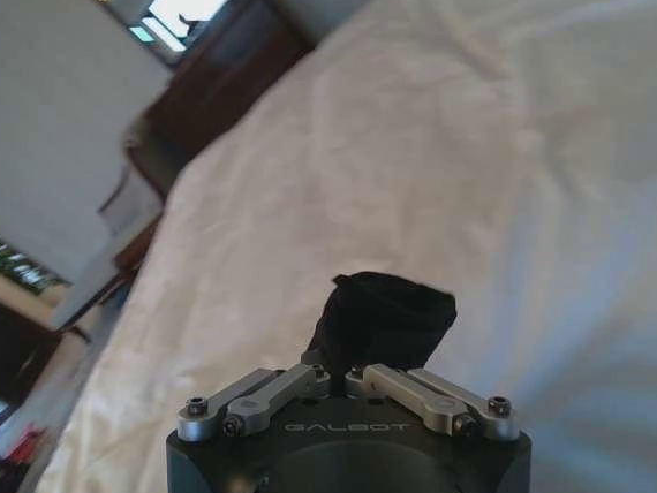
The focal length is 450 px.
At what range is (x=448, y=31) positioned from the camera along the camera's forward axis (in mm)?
707

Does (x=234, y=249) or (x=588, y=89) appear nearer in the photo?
(x=588, y=89)

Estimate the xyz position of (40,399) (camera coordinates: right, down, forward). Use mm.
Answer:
(-2497, 1328, 3760)

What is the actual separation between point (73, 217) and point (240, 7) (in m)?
2.435

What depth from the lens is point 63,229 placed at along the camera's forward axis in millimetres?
3991

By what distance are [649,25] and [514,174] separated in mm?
174

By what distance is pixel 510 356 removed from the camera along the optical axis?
0.296 meters

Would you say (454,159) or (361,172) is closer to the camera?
(454,159)

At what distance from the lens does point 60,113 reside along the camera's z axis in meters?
3.435

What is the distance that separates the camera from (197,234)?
967 mm

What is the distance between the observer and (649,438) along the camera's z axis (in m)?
0.220

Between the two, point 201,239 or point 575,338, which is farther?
point 201,239

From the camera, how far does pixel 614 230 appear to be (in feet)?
0.957

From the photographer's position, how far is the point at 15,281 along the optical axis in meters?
4.996

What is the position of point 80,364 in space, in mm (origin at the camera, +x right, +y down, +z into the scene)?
(-2036, 970, 3577)

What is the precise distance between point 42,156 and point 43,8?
1.133 meters

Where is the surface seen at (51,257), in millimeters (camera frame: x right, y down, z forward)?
(-2628, 103, 4145)

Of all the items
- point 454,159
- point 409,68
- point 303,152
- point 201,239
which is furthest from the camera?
point 201,239

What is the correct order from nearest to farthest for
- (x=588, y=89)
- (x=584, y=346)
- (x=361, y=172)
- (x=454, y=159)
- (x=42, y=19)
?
(x=584, y=346), (x=588, y=89), (x=454, y=159), (x=361, y=172), (x=42, y=19)

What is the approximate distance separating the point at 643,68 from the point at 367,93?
45.4cm

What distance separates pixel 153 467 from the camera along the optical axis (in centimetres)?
49.9

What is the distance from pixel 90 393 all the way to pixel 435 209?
0.734m

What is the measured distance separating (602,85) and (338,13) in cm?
316.6
